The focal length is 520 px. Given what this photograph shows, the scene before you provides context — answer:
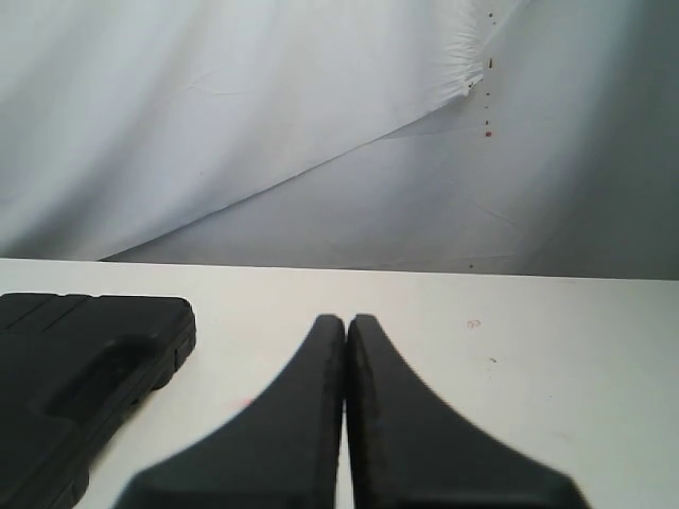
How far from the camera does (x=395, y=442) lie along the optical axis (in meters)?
0.066

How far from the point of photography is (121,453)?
1.370 ft

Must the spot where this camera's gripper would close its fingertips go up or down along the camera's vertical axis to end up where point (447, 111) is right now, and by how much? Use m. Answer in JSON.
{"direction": "up", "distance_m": 0.237}

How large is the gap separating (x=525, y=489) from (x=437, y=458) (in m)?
0.011

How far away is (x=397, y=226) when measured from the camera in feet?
3.200

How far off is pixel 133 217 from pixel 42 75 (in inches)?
11.63

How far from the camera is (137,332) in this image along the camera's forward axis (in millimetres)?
483

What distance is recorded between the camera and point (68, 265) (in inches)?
30.95

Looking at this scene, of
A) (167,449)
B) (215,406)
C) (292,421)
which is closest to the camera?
(292,421)

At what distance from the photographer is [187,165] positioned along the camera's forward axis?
0.981 meters

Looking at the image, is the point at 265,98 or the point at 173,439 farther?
the point at 265,98

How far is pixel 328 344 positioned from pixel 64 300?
21.14 inches

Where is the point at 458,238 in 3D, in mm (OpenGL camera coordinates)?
(222, -10, -967)

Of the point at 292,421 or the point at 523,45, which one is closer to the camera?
the point at 292,421

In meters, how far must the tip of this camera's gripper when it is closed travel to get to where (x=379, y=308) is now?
0.514

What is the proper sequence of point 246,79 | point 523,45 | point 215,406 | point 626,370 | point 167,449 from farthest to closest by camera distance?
point 246,79 → point 523,45 → point 626,370 → point 215,406 → point 167,449

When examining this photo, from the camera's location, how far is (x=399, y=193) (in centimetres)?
94.9

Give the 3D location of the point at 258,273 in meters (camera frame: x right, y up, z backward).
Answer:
(-0.114, -0.057, -0.738)

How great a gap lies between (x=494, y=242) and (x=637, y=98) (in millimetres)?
321

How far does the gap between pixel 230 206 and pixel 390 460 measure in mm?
973

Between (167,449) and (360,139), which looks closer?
(167,449)

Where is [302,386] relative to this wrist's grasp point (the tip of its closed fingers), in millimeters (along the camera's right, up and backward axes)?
(-7, 9, 37)

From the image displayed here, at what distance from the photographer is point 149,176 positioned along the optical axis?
1000 millimetres

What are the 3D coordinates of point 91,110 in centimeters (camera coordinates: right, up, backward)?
(-44.8, 22.1, -95.6)

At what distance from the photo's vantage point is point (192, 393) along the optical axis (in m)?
0.485

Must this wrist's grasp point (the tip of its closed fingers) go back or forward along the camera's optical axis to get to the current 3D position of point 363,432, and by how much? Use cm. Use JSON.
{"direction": "back", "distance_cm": 4.3}

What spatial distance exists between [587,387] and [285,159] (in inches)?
24.94
